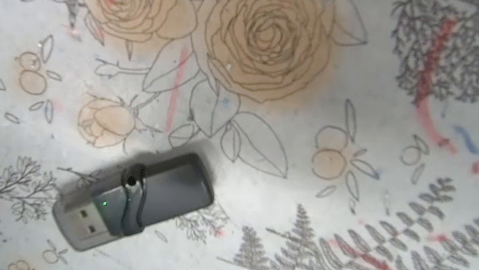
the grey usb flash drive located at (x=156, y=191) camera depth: 128 millimeters
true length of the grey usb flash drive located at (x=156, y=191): 54 millimeters
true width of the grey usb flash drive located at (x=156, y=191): 20 millimeters
